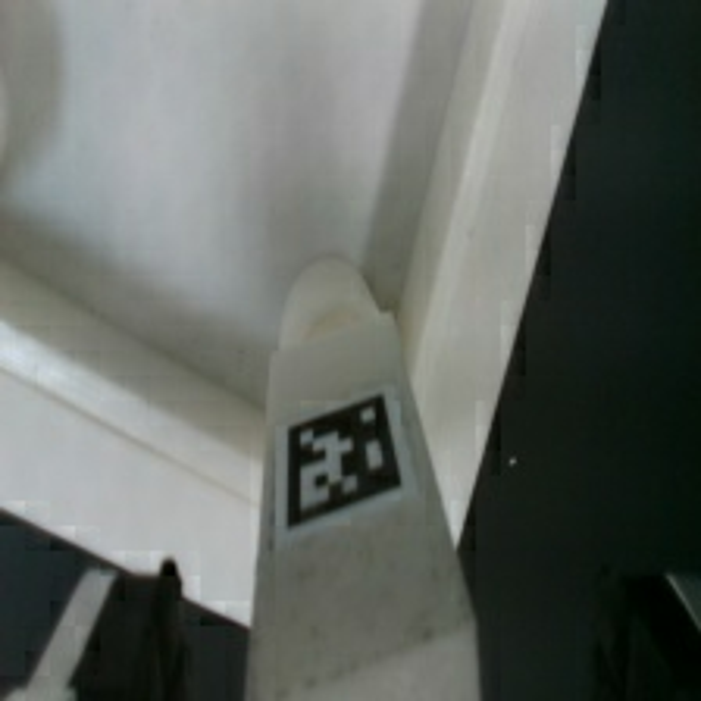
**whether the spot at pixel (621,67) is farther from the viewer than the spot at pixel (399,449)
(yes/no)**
yes

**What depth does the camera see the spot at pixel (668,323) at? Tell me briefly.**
Somewhere near 19cm.

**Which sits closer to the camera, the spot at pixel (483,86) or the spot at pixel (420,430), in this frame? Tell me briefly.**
It's the spot at pixel (420,430).

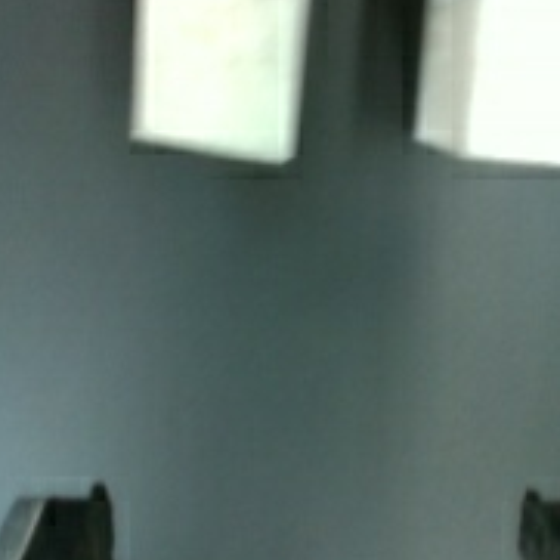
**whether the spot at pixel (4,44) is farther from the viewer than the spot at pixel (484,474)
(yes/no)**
no

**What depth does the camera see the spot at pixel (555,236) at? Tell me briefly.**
Somewhere near 14cm.

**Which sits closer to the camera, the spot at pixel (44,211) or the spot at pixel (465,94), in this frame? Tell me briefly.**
It's the spot at pixel (465,94).

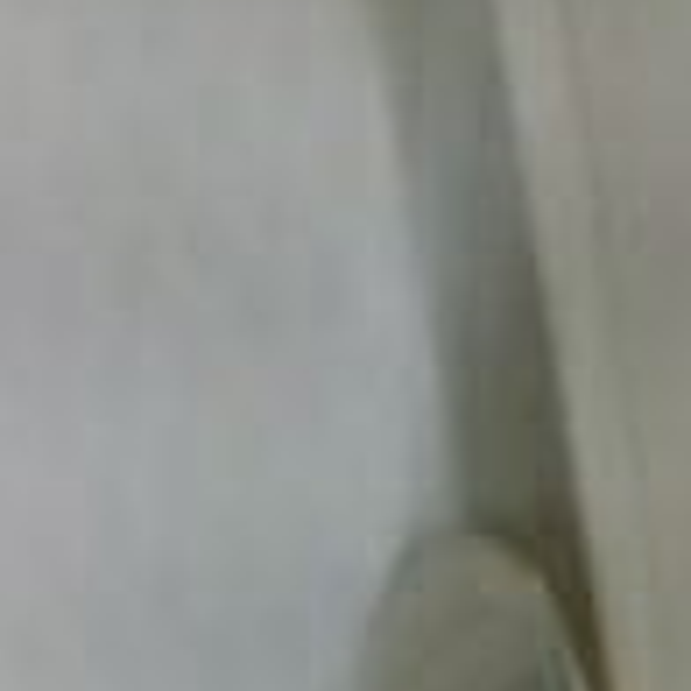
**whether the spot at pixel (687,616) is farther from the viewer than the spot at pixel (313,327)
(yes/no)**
no

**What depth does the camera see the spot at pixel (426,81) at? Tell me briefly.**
Somewhere near 15cm.

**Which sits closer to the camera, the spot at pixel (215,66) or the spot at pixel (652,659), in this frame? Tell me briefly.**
It's the spot at pixel (652,659).

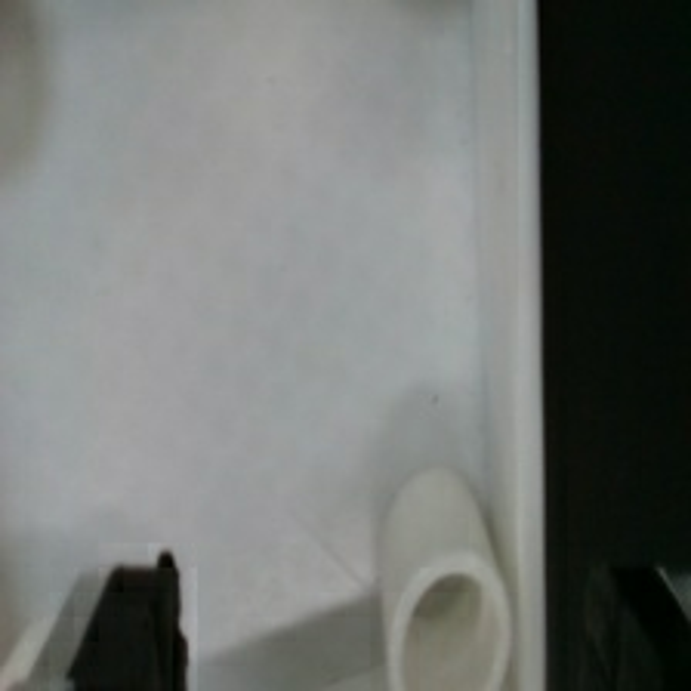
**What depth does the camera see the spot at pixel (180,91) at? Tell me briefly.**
Somewhere near 12cm.

